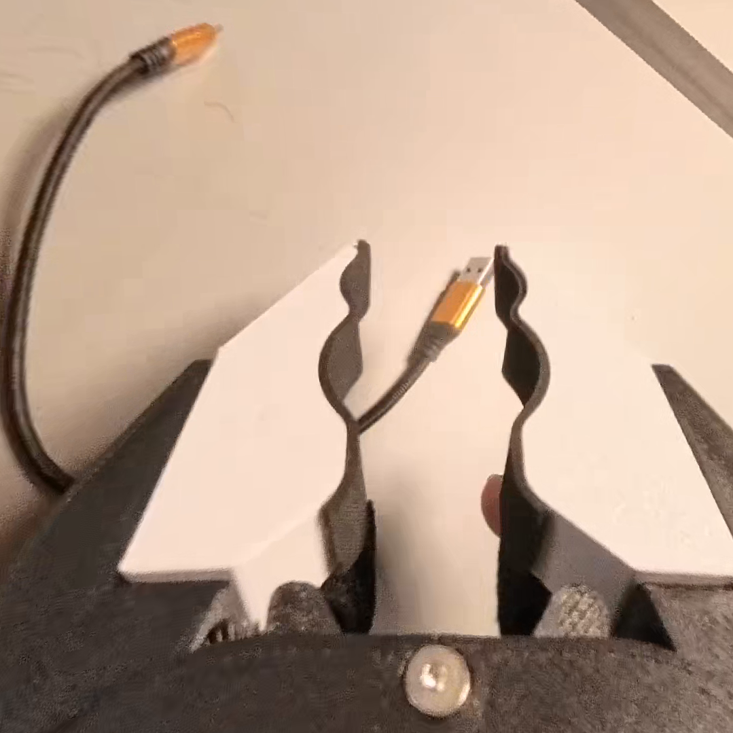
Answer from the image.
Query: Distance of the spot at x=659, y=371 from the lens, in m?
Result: ~0.090 meters
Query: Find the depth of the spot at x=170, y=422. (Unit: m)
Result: ~0.089 meters
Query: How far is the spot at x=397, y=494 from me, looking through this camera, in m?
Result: ~0.177 meters
